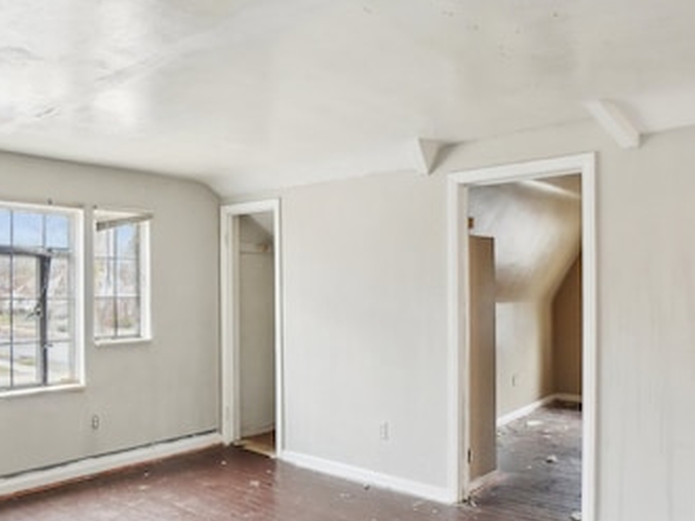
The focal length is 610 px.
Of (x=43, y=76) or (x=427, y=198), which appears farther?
(x=427, y=198)

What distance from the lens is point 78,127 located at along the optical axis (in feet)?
11.4

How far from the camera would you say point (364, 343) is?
4434 millimetres

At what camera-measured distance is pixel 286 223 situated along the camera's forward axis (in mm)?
4928

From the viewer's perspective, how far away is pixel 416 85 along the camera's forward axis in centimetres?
287

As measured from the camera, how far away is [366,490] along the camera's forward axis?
4161mm

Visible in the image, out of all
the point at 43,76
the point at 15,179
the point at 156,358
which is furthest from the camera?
the point at 156,358

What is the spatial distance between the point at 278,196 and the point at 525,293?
128 inches

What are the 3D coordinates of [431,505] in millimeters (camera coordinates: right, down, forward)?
(537, 1588, 3881)

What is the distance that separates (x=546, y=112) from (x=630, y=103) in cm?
40

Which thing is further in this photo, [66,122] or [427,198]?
[427,198]

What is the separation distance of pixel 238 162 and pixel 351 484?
2.51m

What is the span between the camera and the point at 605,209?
137 inches

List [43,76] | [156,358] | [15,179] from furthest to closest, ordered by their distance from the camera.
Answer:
[156,358] > [15,179] > [43,76]

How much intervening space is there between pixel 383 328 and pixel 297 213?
120cm

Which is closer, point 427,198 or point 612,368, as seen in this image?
point 612,368

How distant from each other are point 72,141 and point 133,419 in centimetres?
219

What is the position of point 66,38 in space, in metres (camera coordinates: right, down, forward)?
(-1.02, -0.80, 2.19)

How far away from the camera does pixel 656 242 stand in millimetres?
3336

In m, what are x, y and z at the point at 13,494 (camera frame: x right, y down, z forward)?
(-2.27, 1.59, 3.91)

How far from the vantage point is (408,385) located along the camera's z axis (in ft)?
13.7

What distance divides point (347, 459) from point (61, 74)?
3210 millimetres

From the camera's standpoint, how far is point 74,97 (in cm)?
291
